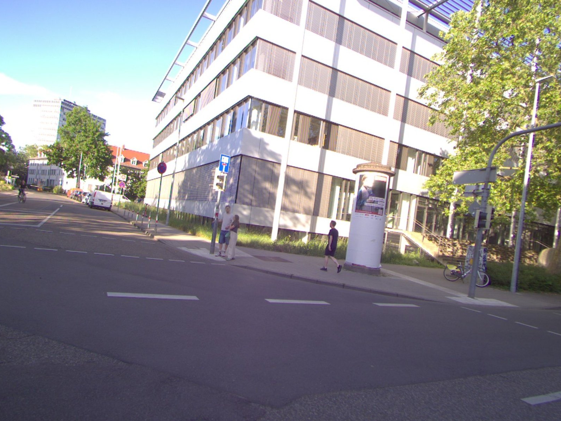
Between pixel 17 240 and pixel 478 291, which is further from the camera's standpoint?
pixel 478 291

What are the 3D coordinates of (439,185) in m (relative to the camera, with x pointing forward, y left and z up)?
(17.81, -8.08, 1.20)

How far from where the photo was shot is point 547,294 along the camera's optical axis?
15927 millimetres

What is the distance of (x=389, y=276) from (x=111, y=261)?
10.2 meters

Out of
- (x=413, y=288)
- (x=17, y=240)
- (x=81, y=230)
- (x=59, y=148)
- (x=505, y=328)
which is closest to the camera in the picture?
(x=505, y=328)

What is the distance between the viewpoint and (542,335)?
742cm

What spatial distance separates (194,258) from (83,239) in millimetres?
3958

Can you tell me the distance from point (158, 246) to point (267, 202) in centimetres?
1104

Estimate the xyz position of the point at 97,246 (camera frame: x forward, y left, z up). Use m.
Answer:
(10.62, 5.68, -1.08)

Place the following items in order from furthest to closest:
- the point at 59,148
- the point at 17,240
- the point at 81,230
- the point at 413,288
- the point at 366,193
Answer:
the point at 59,148, the point at 81,230, the point at 366,193, the point at 413,288, the point at 17,240

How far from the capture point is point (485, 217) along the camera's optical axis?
11.6 m

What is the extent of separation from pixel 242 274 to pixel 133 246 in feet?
15.7

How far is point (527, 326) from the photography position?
331 inches

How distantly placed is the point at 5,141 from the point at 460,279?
8534 cm

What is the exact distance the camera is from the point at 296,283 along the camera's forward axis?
9.63 m

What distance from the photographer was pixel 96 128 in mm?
75728

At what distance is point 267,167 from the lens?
23538 mm

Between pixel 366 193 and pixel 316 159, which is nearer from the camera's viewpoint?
pixel 366 193

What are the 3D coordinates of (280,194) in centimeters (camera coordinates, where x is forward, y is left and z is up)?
(1954, 0, 83)

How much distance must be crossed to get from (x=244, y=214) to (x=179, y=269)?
13863 mm

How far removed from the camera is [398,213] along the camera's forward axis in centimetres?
2963

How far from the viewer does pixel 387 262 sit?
1884cm

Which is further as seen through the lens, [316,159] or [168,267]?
[316,159]
